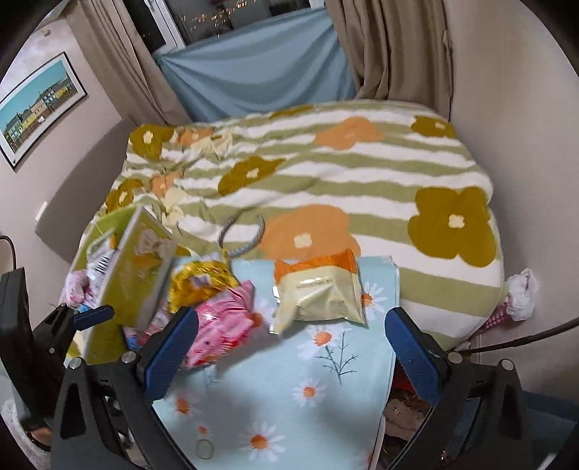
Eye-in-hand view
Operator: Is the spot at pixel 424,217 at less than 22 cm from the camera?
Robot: No
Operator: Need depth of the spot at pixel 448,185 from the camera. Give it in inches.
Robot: ~20.3 in
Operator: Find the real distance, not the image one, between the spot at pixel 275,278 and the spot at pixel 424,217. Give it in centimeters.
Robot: ~44.0 cm
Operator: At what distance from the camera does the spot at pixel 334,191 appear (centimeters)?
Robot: ~64.4 cm
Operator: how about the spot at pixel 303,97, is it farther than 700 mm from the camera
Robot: Yes
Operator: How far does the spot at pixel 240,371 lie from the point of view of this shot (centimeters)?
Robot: ~25.9 cm
